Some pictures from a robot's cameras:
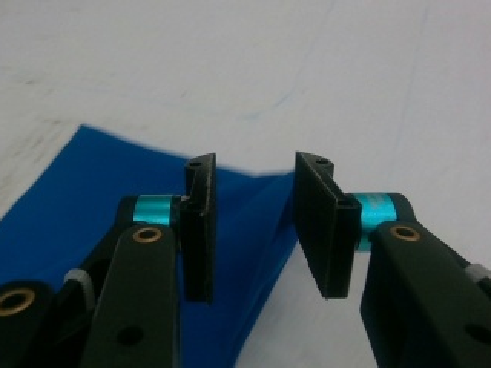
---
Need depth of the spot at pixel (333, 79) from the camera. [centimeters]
23.2
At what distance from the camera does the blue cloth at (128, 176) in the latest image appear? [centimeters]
19.8
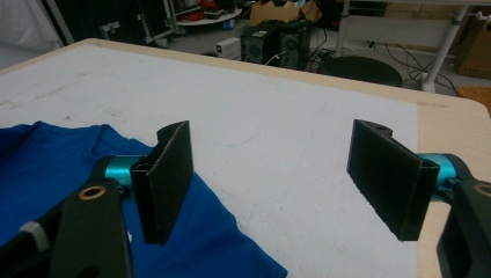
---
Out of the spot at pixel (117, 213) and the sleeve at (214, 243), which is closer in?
spot at pixel (117, 213)
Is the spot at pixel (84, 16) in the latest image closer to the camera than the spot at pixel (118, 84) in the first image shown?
No
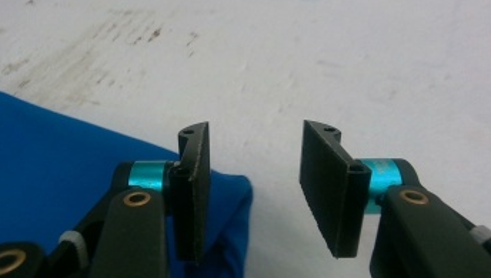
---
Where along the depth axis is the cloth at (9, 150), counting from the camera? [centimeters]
16.0
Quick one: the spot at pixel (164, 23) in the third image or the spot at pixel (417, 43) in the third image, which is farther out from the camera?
spot at pixel (164, 23) in the third image
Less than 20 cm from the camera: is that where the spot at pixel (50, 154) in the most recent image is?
Yes
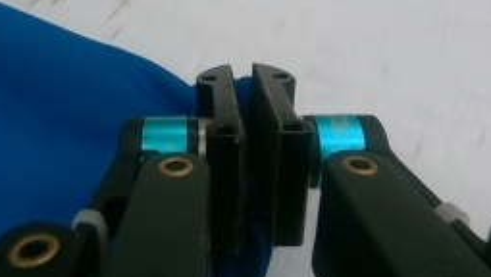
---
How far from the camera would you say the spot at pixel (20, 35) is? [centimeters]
16.1
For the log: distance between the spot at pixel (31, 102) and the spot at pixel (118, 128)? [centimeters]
3.9
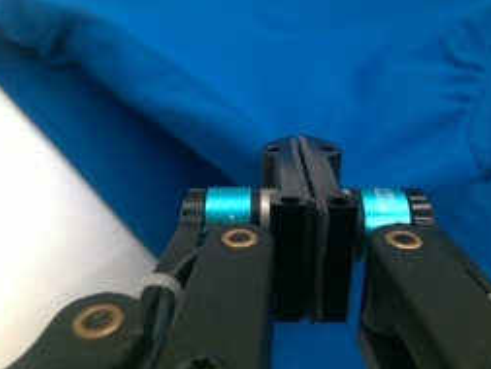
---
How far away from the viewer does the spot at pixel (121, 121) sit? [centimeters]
17.8
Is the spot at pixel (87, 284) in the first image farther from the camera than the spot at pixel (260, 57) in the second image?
No
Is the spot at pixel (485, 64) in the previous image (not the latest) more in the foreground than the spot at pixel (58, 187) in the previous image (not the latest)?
No
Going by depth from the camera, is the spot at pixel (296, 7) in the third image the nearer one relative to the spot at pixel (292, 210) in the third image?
No
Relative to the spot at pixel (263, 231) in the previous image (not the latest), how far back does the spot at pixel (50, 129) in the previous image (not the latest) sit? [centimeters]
4.9
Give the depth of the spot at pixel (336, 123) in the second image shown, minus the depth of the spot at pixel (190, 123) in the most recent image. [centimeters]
18.7
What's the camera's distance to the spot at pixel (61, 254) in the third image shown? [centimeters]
5.8
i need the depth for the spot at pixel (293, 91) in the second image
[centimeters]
42.5
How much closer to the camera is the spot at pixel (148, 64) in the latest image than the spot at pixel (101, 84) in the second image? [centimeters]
32.2
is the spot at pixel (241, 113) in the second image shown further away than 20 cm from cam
Yes
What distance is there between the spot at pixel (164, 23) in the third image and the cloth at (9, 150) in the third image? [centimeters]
14.2
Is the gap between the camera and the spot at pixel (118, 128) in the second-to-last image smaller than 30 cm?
Yes
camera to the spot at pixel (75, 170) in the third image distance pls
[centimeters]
14.9
